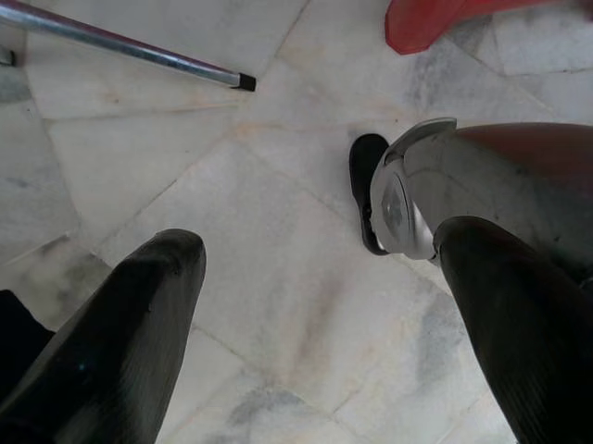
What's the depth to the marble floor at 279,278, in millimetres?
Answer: 621 millimetres
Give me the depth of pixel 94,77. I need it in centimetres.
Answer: 58.3 centimetres
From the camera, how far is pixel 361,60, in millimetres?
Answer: 585 millimetres
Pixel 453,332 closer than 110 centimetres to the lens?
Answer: yes
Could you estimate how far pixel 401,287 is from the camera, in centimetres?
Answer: 62.5 centimetres
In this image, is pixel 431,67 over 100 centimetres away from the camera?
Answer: no
